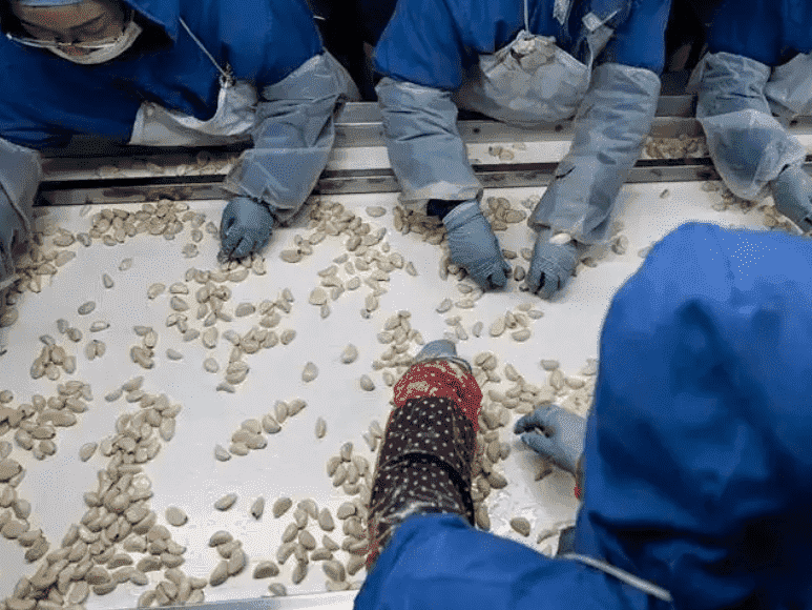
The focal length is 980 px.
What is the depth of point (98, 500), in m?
1.186
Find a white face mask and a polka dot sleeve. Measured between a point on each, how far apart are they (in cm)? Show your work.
White face mask: pixel (105, 52), depth ≈ 122.3 cm
Polka dot sleeve: pixel (425, 450), depth ≈ 114.2 cm
Gap across the image ≈ 63.0 cm
Depth gap = 122.3 - 114.2 = 8.1 cm
Distance = sqrt(gap across the image^2 + depth gap^2) = sqrt(63.0^2 + 8.1^2) = 63.5 cm
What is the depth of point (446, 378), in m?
1.234
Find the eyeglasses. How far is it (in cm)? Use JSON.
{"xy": [73, 43], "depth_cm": 119.8}
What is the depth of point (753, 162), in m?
1.476
